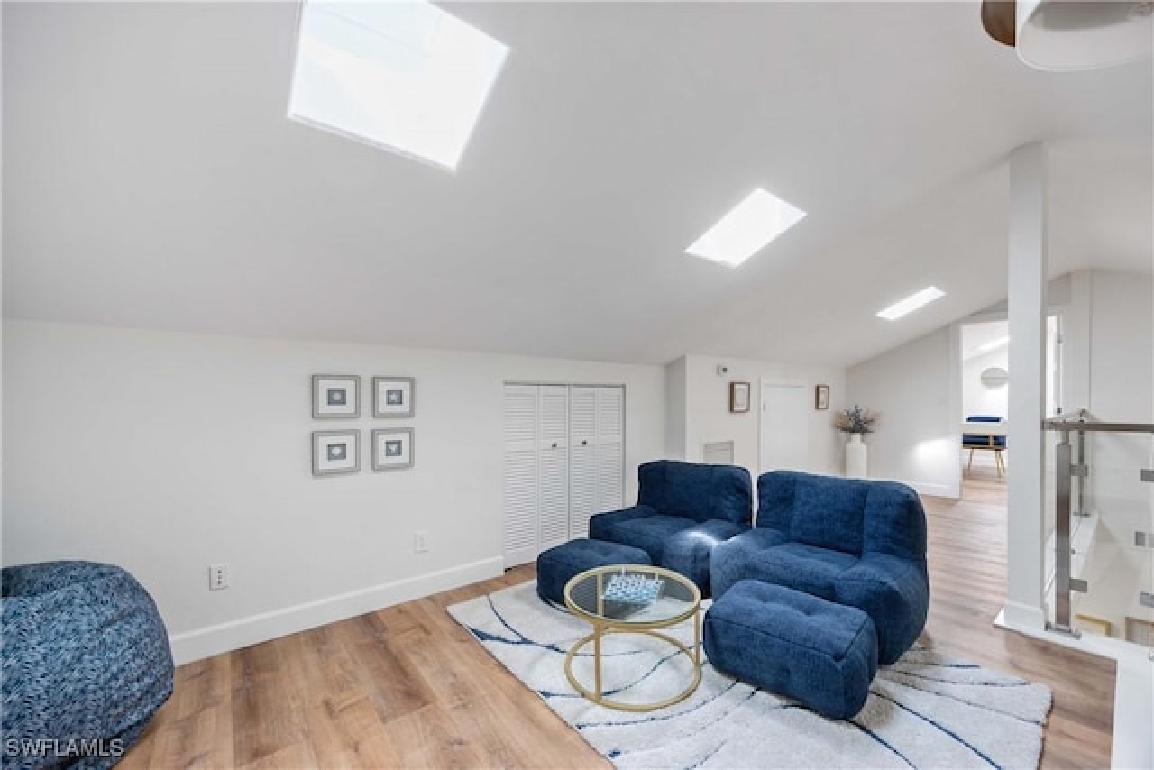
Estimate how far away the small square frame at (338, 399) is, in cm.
291.8
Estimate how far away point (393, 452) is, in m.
3.137
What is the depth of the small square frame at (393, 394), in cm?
314.3
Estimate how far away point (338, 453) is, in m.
2.920
